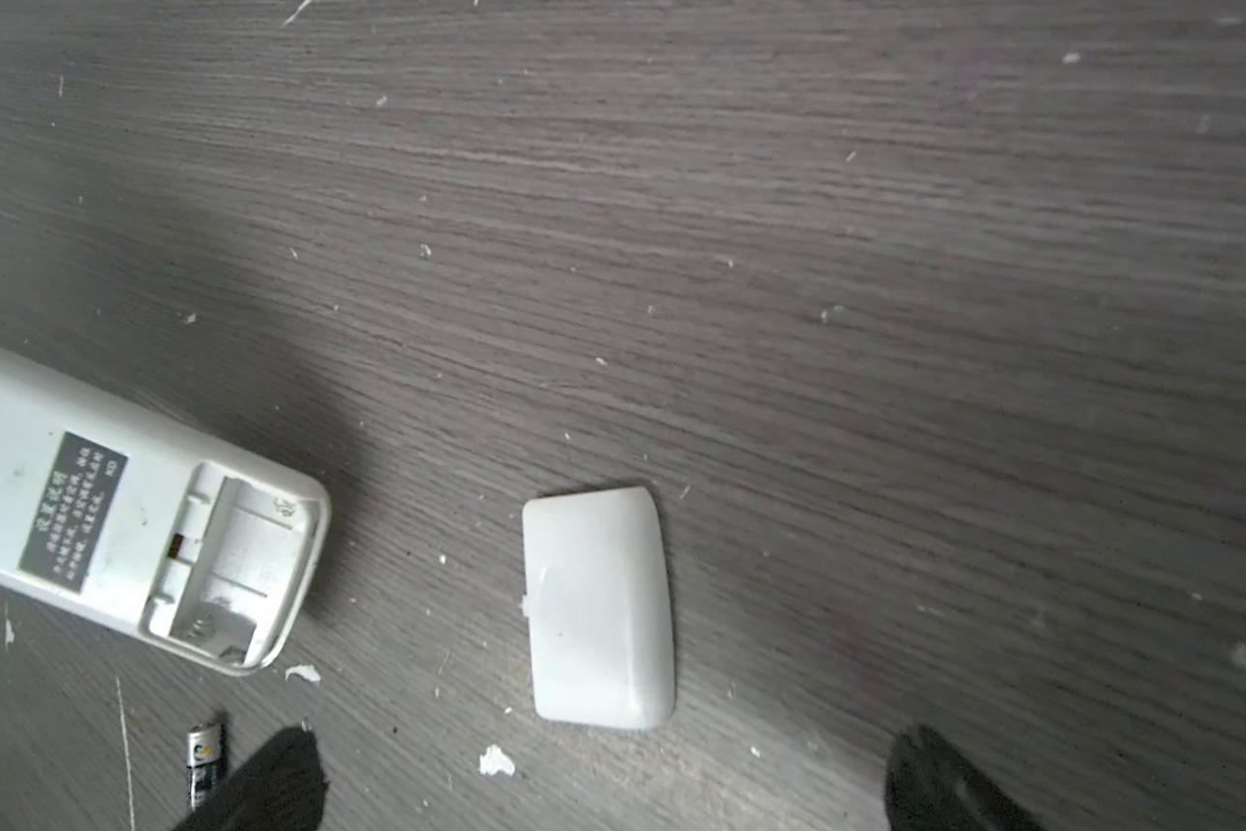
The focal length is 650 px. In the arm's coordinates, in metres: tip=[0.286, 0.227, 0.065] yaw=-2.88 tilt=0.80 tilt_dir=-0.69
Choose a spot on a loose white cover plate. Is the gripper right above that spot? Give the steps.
Loose white cover plate: pixel (599, 605)
Going straight down, the gripper lands at: (727, 678)
Offset right in the picture ≈ -0.028 m
Offset up in the picture ≈ 0.013 m
Picture right, in the arm's axes = (cos(yaw), sin(yaw)) = (cos(-2.88), sin(-2.88)) = (-0.966, -0.259)
Picture up, in the arm's axes = (-sin(yaw), cos(yaw)) = (0.259, -0.966)
Move = offset right × picture right + offset up × picture up = -0.028 × (-0.966, -0.259) + 0.013 × (0.259, -0.966) = (0.030, -0.005) m
Goal = tip + move = (0.286, 0.227) + (0.030, -0.005) = (0.316, 0.222) m
Length of the move = √(0.030² + (-0.005)²) = 0.030 m
Lined up (within 0.02 m)? 0.030 ≥ 0.02, so no
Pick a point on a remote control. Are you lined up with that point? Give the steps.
Remote control: pixel (64, 494)
Going straight down, the gripper lands at: (727, 678)
Offset right in the picture ≈ -0.158 m
Offset up in the picture ≈ 0.037 m
Picture right, in the arm's axes = (cos(yaw), sin(yaw)) = (cos(-2.88), sin(-2.88)) = (-0.966, -0.259)
Picture up, in the arm's axes = (-sin(yaw), cos(yaw)) = (0.259, -0.966)
Move = offset right × picture right + offset up × picture up = -0.158 × (-0.966, -0.259) + 0.037 × (0.259, -0.966) = (0.162, 0.005) m
Goal = tip + move = (0.286, 0.227) + (0.162, 0.005) = (0.448, 0.232) m
Length of the move = √(0.162² + 0.005²) = 0.162 m
Lined up (within 0.02 m)? 0.162 ≥ 0.02, so no
